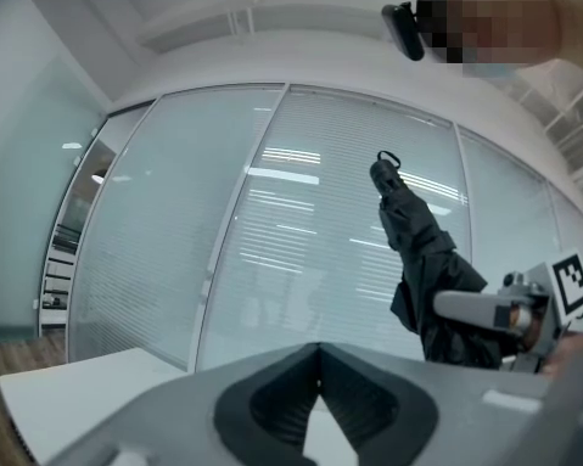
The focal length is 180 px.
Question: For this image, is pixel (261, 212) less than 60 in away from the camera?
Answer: yes

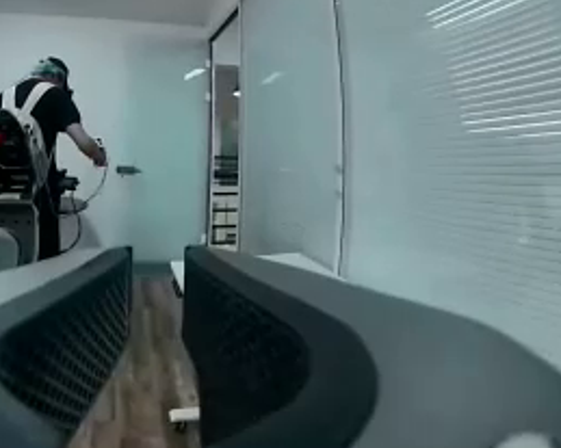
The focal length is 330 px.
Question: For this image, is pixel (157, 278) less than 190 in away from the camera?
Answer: yes

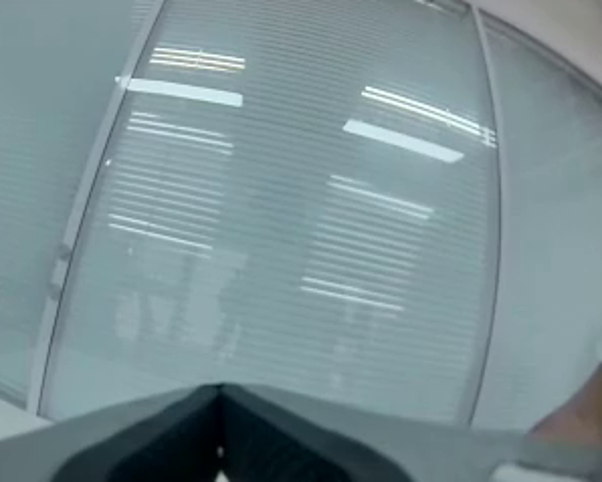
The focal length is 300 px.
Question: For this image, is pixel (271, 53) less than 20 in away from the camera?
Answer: no

